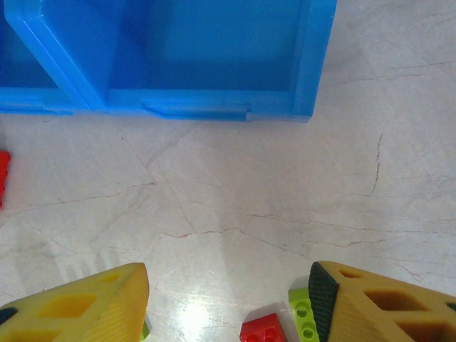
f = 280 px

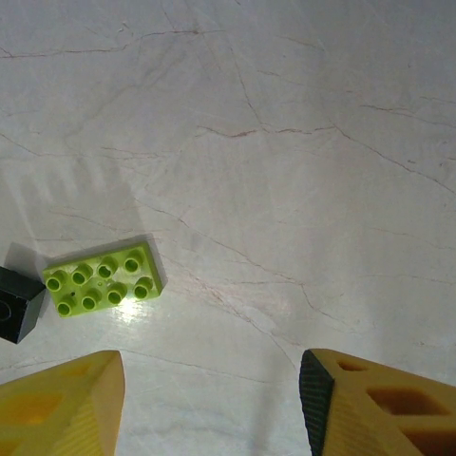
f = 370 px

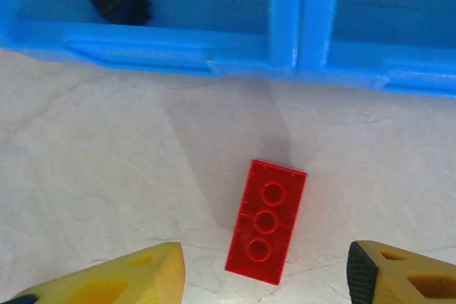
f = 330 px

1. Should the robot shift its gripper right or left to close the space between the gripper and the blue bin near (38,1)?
Left.
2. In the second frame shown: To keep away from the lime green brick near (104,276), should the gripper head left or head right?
Right.
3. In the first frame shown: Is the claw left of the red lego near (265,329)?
Yes.
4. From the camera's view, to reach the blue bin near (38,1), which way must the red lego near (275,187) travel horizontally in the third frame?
Left.
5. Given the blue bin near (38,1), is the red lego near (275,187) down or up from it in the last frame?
Down.
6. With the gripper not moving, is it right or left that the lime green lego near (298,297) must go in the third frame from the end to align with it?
Left.
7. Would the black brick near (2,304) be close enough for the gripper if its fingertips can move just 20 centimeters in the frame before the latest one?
Yes.
